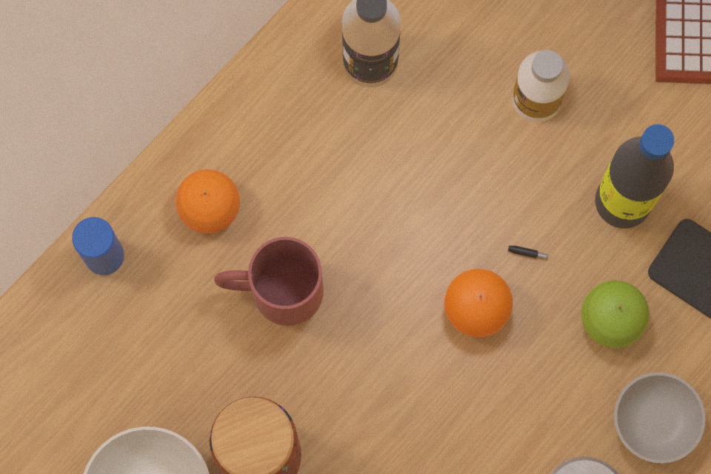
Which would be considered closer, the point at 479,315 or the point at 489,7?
the point at 479,315

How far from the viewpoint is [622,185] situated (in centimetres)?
181.4

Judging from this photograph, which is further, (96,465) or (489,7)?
(489,7)

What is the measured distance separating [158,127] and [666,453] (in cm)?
109.2

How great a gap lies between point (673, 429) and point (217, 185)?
0.525 meters

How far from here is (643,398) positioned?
1903 millimetres

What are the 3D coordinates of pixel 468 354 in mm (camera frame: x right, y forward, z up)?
(116, 1919, -121)

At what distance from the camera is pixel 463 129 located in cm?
197.3

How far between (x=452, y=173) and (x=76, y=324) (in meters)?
0.421

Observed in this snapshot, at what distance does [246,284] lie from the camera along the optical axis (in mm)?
1908

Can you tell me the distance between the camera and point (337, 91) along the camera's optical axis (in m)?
1.982

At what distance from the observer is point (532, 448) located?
1.897 m

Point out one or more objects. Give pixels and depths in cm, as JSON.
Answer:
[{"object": "plug", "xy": [526, 252], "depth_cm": 193.4}]

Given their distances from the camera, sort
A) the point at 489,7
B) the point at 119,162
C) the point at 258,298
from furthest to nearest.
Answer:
the point at 119,162 → the point at 489,7 → the point at 258,298

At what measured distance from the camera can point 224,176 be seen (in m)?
1.912

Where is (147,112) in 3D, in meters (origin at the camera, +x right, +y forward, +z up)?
(-0.303, 2.718, 0.180)

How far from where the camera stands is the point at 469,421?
1903mm

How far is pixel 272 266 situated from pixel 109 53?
35.41 inches
